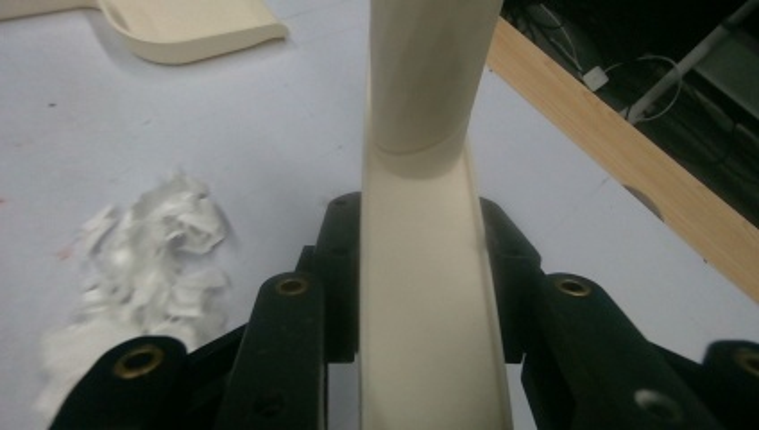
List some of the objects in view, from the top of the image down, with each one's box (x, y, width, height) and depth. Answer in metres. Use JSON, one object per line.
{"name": "white power adapter", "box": [582, 66, 27, 25], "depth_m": 1.509}
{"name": "crumpled white paper", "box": [36, 174, 191, 245], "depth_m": 0.177}

